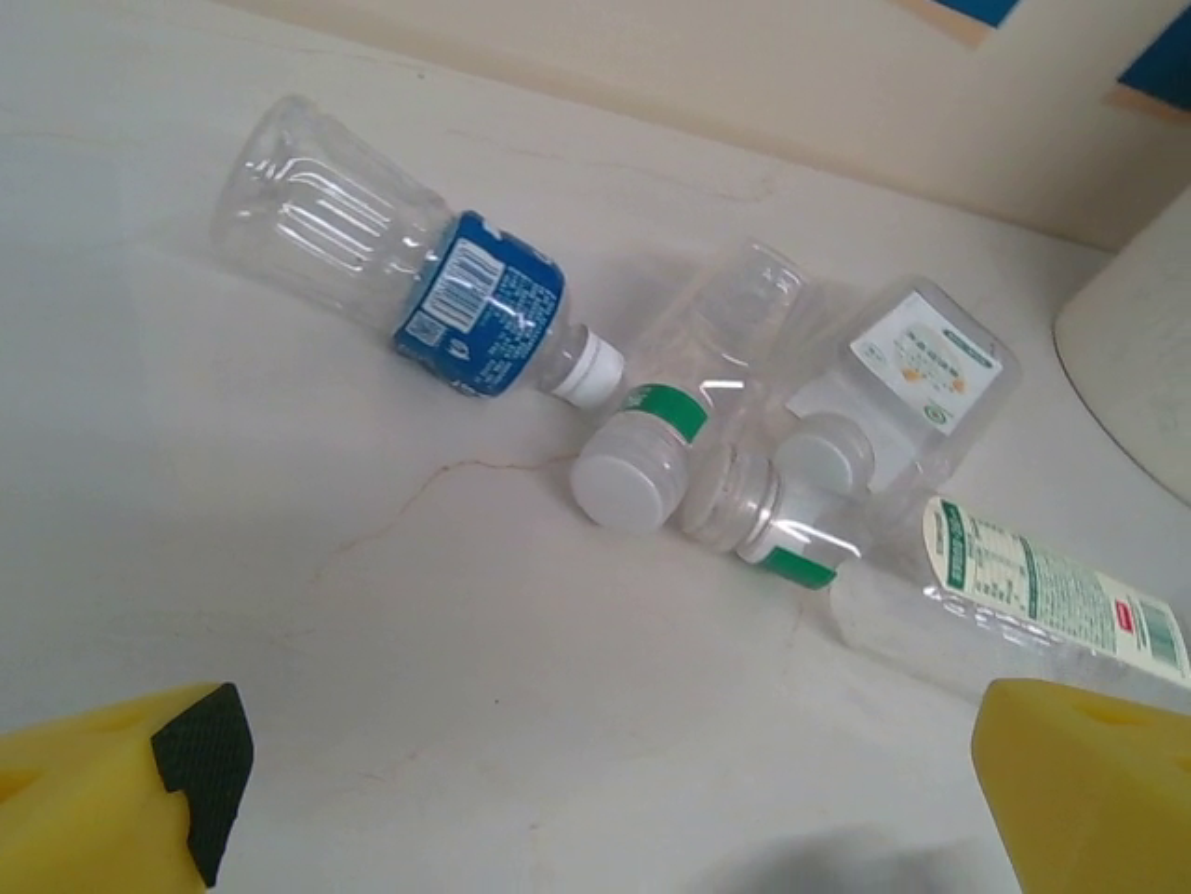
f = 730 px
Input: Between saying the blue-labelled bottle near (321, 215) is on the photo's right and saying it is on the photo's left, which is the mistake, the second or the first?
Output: The first.
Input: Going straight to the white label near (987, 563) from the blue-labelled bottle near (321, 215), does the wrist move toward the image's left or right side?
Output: Right.
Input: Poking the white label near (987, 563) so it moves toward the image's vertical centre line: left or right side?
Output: Right.
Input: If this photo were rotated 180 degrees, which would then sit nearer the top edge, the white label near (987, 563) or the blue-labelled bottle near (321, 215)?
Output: The white label.
